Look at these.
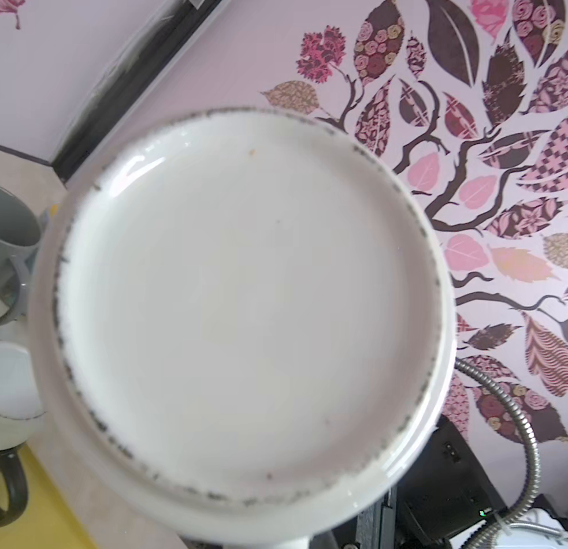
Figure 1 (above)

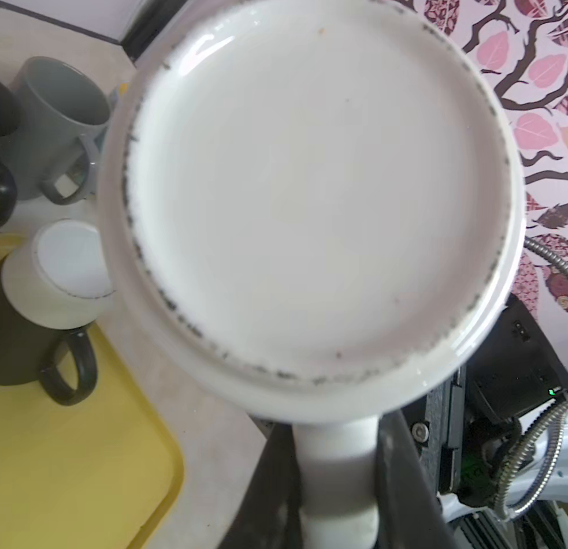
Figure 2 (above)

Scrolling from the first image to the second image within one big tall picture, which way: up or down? Down
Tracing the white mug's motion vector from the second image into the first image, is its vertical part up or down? Down
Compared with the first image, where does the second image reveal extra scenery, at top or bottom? Bottom
